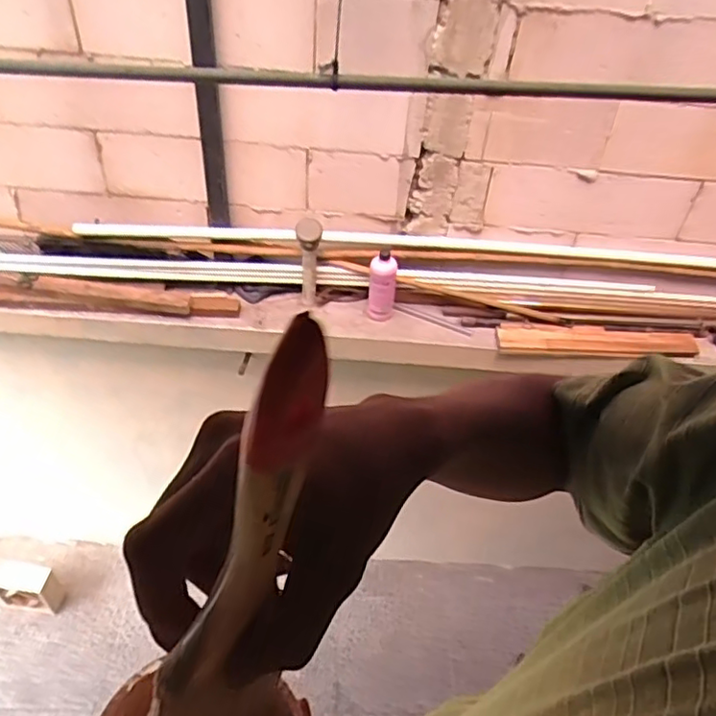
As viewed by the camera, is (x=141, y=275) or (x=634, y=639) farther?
(x=141, y=275)

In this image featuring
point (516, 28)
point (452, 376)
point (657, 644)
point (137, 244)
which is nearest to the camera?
point (657, 644)

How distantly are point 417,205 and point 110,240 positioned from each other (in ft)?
2.992

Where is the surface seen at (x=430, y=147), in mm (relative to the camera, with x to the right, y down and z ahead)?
(198, -576, 1704)

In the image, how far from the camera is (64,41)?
1576 millimetres

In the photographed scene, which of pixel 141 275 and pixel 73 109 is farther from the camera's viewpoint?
pixel 141 275

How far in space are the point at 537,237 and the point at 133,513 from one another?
202.0cm

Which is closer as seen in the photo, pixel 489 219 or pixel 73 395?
pixel 489 219

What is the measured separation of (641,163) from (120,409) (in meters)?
1.876

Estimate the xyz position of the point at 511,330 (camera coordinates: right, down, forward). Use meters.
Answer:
(0.472, -0.084, 1.922)

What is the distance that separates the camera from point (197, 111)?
5.260ft

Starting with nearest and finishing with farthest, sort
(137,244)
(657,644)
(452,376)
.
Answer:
(657,644) < (137,244) < (452,376)

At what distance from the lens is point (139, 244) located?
187.1 cm

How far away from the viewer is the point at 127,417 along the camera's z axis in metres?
2.303

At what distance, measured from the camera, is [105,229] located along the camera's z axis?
1.811 metres

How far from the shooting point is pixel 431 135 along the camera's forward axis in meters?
1.670

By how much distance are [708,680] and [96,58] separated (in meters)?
1.804

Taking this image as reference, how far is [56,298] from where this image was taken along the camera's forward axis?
1880mm

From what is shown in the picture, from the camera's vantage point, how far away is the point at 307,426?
0.652 feet

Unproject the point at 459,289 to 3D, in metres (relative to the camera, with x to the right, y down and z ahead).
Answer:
(0.315, -0.213, 1.940)

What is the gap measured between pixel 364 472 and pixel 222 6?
1614 mm

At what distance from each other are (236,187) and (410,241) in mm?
532

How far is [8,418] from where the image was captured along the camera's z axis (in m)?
2.314
